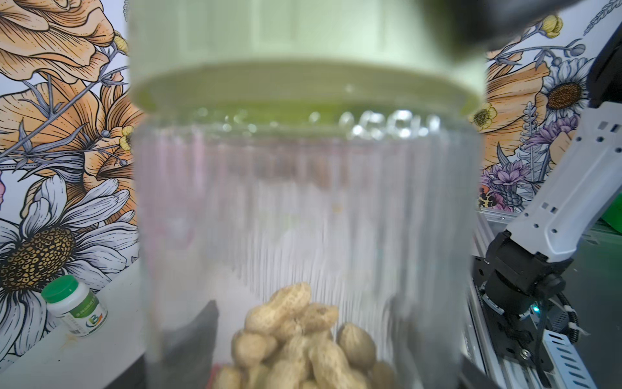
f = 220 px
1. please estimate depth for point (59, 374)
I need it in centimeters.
I'd say 34.6 centimeters.
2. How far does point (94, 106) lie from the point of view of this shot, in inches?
The depth is 16.8 inches.
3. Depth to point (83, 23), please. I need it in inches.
Point (83, 23) sits about 15.6 inches away.
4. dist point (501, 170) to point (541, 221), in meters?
Best guess: 0.398 meters.
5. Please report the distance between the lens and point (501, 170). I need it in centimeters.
61.0 centimeters.
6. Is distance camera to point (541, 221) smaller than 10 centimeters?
No
